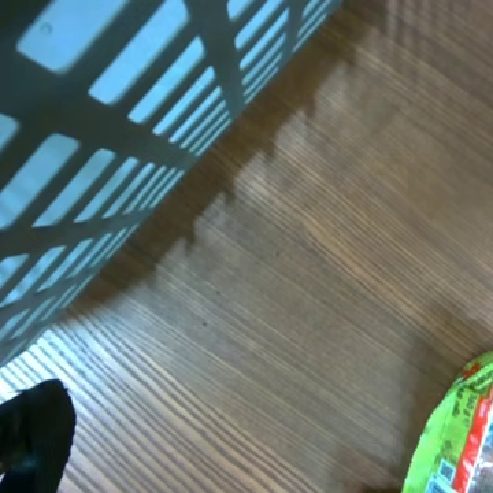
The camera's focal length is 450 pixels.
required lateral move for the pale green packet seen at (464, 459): right
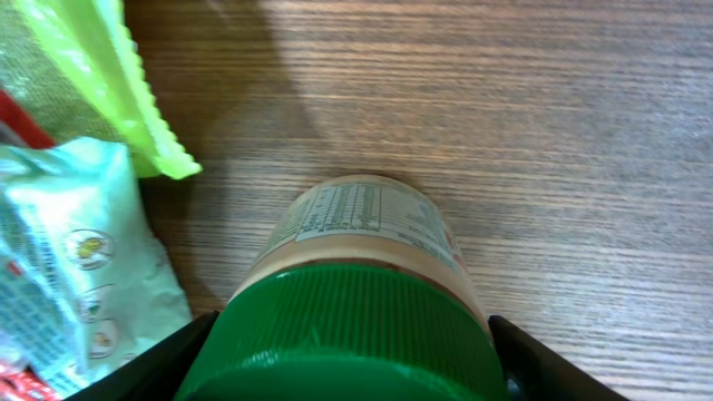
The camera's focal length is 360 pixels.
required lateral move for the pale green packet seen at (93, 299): left
